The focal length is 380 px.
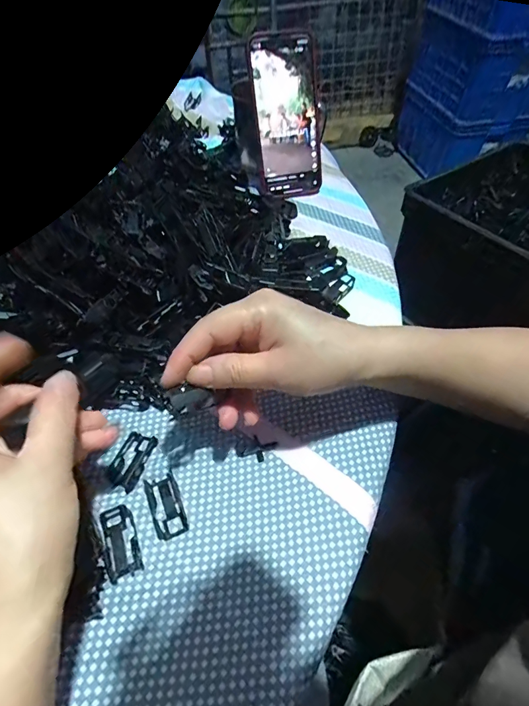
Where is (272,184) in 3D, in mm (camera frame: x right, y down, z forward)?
(9, -206, 464)

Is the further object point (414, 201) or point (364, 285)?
point (414, 201)

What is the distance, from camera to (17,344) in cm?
20.0

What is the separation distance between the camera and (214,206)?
371 mm

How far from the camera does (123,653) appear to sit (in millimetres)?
202

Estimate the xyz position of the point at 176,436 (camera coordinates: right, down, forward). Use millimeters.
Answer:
(-64, 61, 278)

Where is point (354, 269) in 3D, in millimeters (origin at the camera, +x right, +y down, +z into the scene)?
(91, -85, 383)

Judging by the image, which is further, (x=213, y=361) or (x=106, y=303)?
(x=106, y=303)

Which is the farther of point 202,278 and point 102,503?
point 202,278

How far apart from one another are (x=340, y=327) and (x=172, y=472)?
0.15 meters

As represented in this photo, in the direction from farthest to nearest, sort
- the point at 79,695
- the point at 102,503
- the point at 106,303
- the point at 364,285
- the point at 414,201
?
the point at 414,201 → the point at 364,285 → the point at 106,303 → the point at 102,503 → the point at 79,695

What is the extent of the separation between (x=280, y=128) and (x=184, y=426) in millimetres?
363

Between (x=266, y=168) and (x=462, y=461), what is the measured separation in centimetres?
39.3

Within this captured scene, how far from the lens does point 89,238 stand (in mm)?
305

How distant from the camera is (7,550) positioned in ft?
0.46

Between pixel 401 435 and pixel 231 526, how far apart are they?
0.25 metres

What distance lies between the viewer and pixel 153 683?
0.20 meters

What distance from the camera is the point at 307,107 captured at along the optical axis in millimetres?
438

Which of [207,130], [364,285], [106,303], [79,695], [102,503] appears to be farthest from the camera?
[207,130]

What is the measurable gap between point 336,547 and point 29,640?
160 millimetres

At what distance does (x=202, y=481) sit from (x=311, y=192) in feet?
1.25

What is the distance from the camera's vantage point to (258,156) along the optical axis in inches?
18.08

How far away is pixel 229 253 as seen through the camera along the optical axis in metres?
0.34
